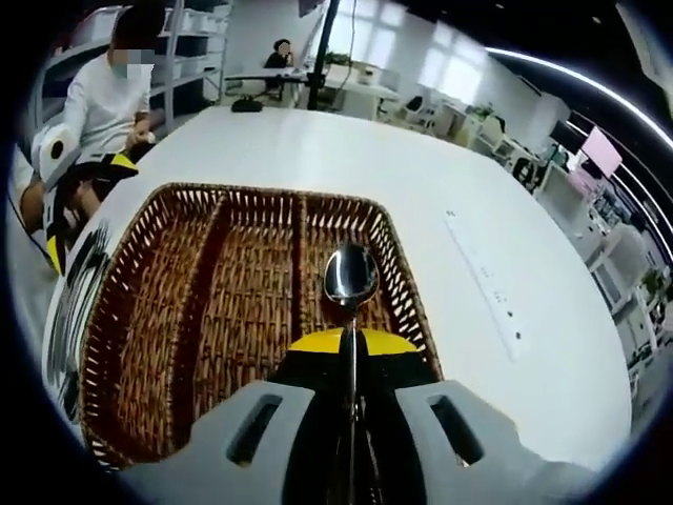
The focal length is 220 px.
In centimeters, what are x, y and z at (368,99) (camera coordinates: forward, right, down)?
(249.5, 25.7, -176.2)

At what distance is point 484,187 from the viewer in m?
0.500

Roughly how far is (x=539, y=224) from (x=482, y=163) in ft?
1.071

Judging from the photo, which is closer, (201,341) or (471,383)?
(201,341)

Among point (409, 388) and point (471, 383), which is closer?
point (409, 388)

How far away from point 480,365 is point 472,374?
0.046 ft

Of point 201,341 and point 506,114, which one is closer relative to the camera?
point 201,341

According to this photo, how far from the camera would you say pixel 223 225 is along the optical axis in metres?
0.200

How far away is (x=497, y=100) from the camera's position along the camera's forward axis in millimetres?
3289

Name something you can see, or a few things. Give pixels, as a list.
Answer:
- spoon (350, 282)

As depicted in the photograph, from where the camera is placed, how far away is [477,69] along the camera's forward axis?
2938mm

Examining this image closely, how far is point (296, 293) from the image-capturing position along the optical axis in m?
0.182

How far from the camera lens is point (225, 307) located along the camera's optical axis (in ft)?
0.503

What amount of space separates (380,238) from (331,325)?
10.1 centimetres

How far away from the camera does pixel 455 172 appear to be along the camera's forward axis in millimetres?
515

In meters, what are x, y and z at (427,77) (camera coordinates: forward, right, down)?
(3.160, 1.452, -2.919)

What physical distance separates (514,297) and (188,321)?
36.5 centimetres

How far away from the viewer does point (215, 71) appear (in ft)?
7.063
